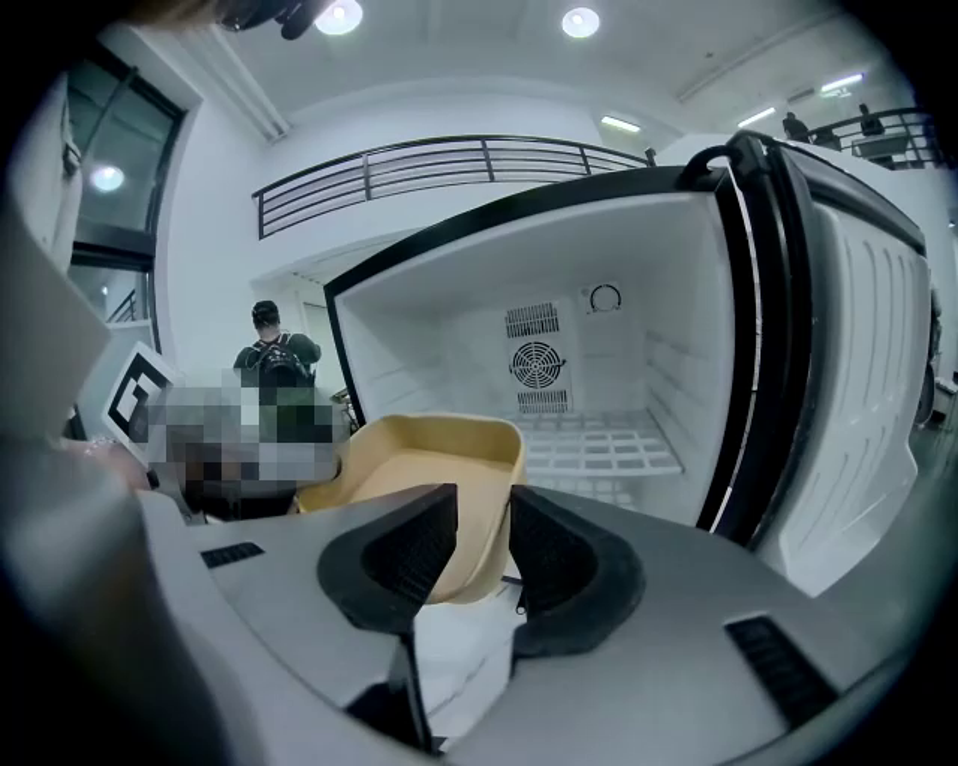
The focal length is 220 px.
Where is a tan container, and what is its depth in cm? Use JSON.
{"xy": [397, 454], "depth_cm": 20.8}
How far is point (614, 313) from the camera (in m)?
0.305
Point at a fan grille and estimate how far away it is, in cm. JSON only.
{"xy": [536, 365], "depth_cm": 37.3}
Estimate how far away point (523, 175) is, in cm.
233.9
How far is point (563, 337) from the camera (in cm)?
34.9
